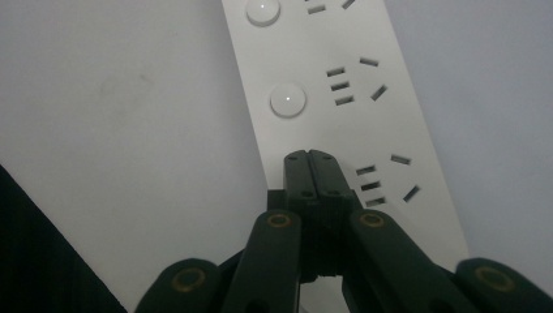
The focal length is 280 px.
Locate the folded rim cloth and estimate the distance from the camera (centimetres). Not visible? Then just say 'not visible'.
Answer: not visible
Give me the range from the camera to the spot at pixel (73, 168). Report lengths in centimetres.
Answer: 14.8 centimetres
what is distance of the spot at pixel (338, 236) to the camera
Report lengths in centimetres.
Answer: 7.5 centimetres
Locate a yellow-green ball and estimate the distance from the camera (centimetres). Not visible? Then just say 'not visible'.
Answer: not visible
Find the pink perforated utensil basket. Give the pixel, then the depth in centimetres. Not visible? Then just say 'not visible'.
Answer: not visible
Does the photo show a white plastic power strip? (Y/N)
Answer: Y
